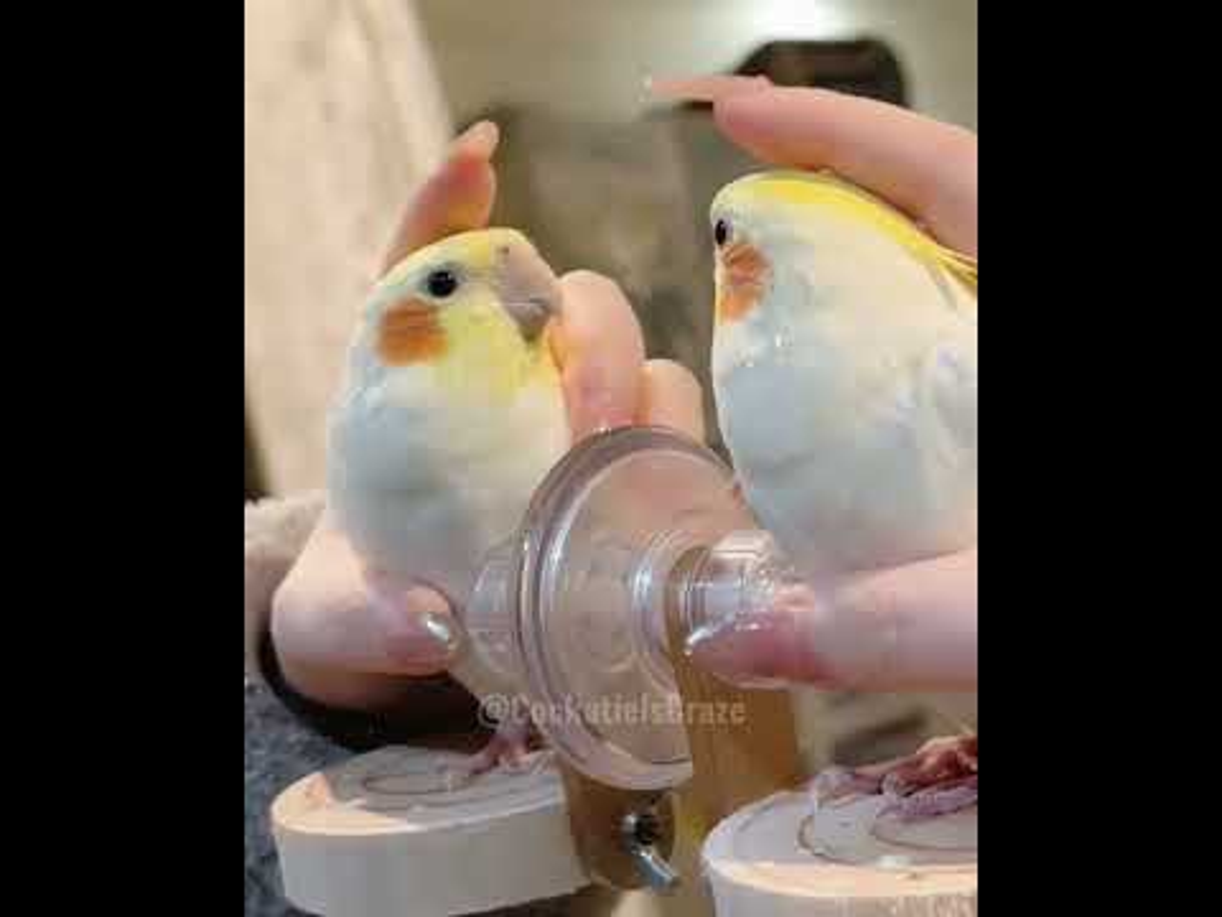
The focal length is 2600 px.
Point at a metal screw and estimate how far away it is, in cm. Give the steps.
Pixel: (647, 852)
Opposite edges: (632, 813), (668, 892)
Size in pixels = √((668 − 632)² + (892 − 813)²) = 87 px
True size ≈ 1.7 cm
Depth = focal length × true size / size in pixels = 2600 × 1.7 / 87 = 50.8 cm
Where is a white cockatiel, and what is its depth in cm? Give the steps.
Pixel: (849, 390)
Opposite edges: (798, 171), (945, 803)
Size in pixels = √((945 − 798)² + (803 − 171)²) = 649 px
True size ≈ 11.0 cm
Depth = focal length × true size / size in pixels = 2600 × 11.0 / 649 = 44.1 cm
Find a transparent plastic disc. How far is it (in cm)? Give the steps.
Pixel: (614, 599)
Opposite edges: (591, 778), (635, 429)
Size in pixels = √((635 − 591)² + (778 − 429)²) = 352 px
True size ≈ 6.8 cm
Depth = focal length × true size / size in pixels = 2600 × 6.8 / 352 = 50.2 cm
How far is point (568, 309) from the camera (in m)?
0.519
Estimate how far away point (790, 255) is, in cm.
45.0
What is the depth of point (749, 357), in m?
0.451
